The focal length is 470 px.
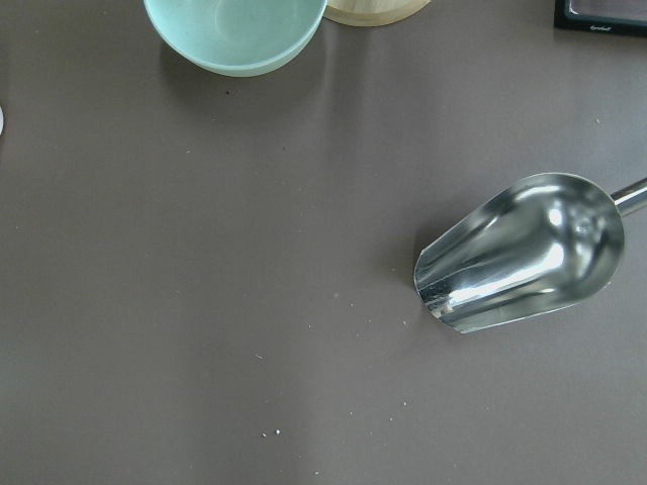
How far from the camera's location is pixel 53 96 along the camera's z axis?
38.5cm

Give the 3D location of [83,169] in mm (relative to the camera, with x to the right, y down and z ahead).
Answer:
(-197, -59, 382)

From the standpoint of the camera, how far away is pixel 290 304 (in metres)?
0.373

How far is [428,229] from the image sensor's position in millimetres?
374

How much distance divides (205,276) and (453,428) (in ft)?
0.752

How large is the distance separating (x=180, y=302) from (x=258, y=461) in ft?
0.456

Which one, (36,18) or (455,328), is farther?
(36,18)

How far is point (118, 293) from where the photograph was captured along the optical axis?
376 mm

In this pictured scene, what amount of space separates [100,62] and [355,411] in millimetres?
352

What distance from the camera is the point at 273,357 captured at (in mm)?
371

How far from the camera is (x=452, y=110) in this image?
0.378 meters

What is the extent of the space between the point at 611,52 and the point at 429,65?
148mm

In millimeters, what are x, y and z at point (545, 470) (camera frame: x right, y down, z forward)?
(171, 178, 362)

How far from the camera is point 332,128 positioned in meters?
0.379

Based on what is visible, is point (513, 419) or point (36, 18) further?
point (36, 18)

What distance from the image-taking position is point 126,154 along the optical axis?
1.252ft

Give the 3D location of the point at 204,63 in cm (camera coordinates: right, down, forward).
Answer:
(-8.3, -12.4, 32.5)

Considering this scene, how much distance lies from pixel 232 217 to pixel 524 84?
26.0cm

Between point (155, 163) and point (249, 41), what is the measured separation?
0.124m

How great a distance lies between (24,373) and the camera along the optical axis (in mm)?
374
